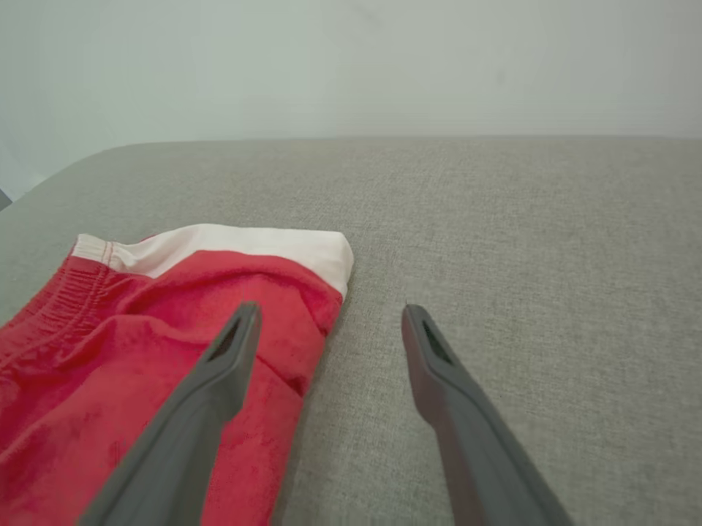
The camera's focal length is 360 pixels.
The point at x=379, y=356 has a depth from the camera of 17.0 cm.
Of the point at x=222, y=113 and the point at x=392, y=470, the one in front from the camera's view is the point at x=392, y=470.
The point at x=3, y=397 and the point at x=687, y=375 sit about 27.0 cm from each other.
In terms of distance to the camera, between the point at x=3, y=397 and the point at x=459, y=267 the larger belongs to the point at x=459, y=267.
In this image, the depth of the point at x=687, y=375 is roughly 14.3 cm.
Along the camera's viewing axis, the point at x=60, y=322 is 15.7 cm out.
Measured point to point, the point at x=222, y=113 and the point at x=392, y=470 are 61.0 cm apart.
